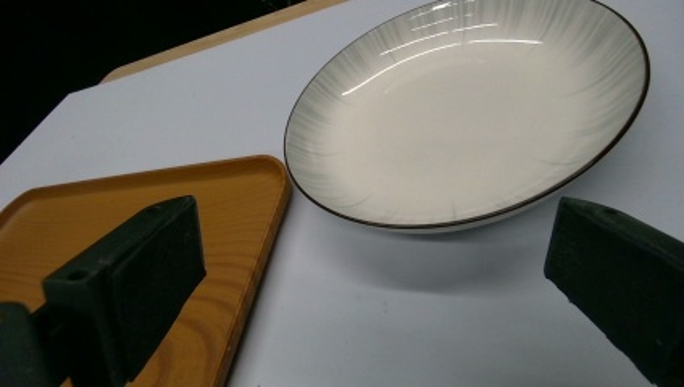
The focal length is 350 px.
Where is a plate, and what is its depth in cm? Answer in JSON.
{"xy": [478, 100], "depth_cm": 20.6}
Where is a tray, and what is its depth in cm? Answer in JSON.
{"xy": [60, 216], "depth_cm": 33.8}
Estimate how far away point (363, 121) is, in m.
0.23
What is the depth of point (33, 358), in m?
0.05
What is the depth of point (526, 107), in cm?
18.8
